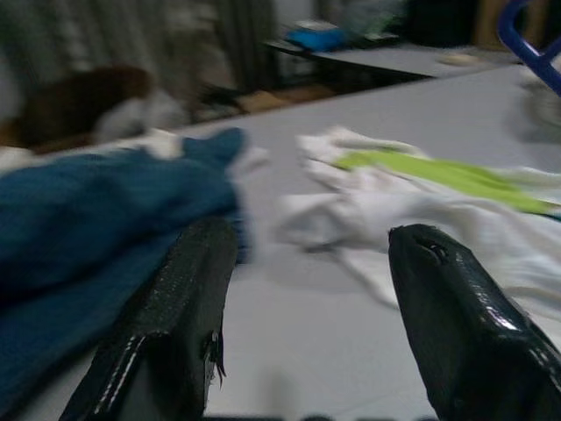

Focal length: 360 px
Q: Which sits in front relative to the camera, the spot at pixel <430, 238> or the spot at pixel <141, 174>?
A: spot at pixel <430, 238>
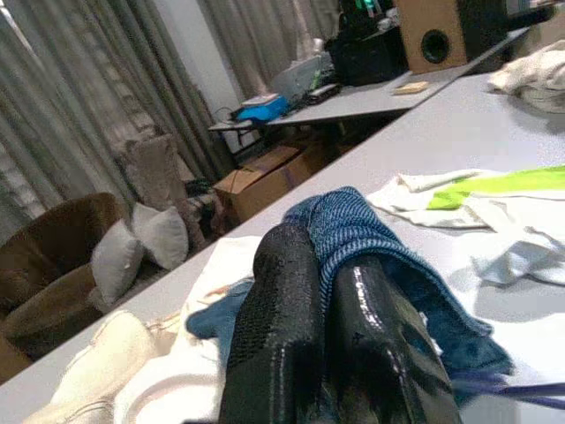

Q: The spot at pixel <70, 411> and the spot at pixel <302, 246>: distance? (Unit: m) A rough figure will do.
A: 0.39
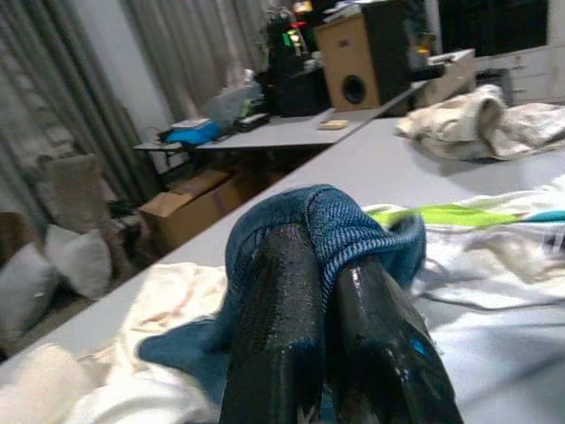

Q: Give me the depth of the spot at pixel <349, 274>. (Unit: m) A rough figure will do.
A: 0.07
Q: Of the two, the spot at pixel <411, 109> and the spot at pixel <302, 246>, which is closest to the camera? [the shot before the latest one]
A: spot at pixel <302, 246>
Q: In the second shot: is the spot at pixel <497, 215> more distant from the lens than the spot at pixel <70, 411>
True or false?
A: True.
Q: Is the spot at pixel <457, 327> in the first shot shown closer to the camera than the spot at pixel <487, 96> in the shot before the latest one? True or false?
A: True.
